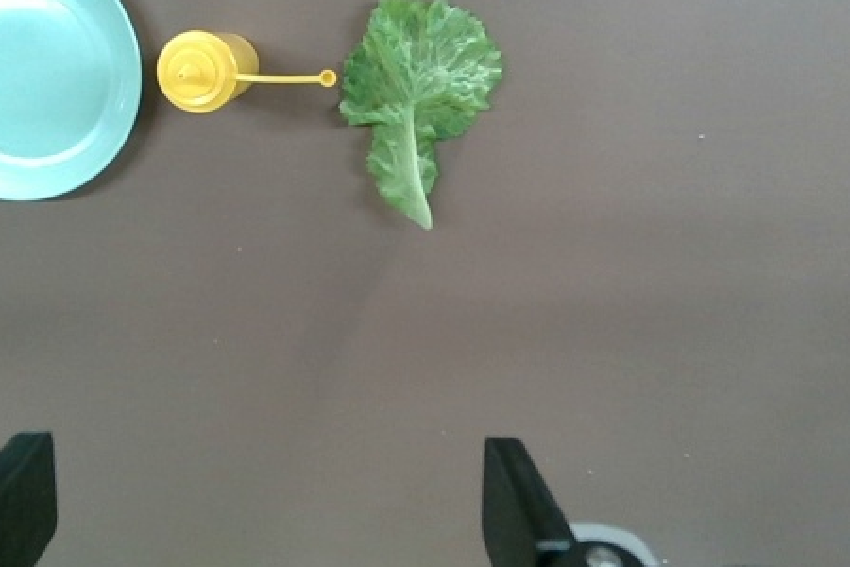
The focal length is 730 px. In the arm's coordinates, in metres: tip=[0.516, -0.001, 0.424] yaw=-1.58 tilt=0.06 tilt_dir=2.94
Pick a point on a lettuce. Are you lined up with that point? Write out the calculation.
Lettuce: pixel (418, 91)
Where the gripper would land: (311, 170)
Gap right in the picture ≈ 0.082 m
Gap up in the picture ≈ 0.062 m
Picture right, in the arm's axes = (cos(yaw), sin(yaw)) = (cos(-1.58), sin(-1.58)) = (-0.009, -1.000)
Picture up, in the arm's axes = (-sin(yaw), cos(yaw)) = (1.000, -0.009)
Move = gap right × picture right + gap up × picture up = 0.082 × (-0.009, -1.000) + 0.062 × (1.000, -0.009) = (0.061, -0.083) m
Target = tip + move = (0.516, -0.001) + (0.061, -0.083) = (0.577, -0.084) m
Distance to move = √(0.061² + (-0.083)²) = 0.103 m
Lined up (within 0.02 m)? 0.103 ≥ 0.02, so no
